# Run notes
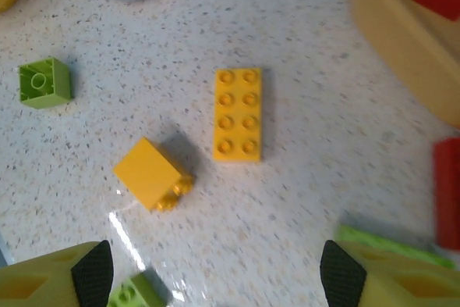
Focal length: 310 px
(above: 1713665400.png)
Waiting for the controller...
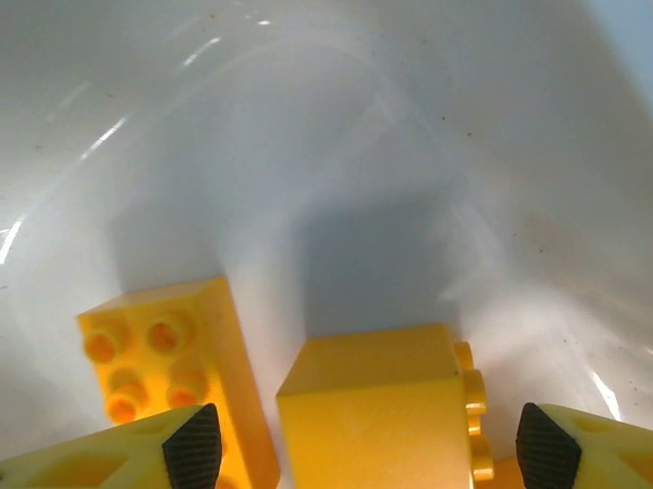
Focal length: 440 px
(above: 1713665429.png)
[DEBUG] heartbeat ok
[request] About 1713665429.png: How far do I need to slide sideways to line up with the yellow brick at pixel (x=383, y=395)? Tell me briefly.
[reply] 3 mm right, approximately.
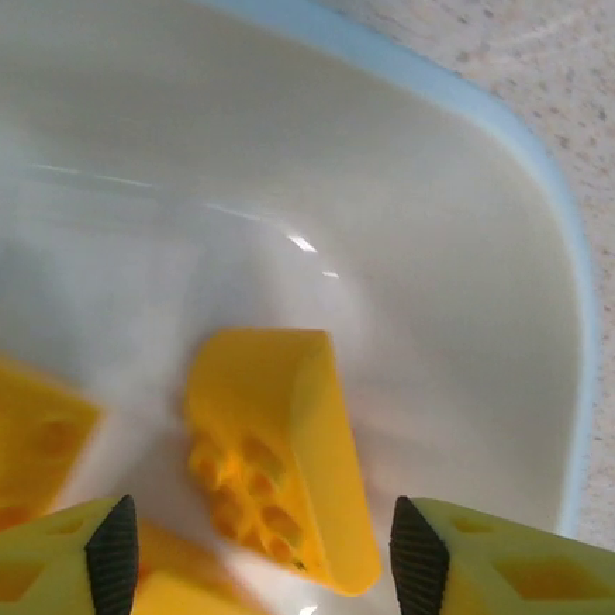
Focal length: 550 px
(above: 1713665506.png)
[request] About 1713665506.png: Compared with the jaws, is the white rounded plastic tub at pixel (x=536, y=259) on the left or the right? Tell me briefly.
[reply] Pretty sure it's right.
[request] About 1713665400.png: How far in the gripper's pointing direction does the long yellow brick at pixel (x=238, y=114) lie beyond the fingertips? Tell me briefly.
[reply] 123 mm along the approach axis.
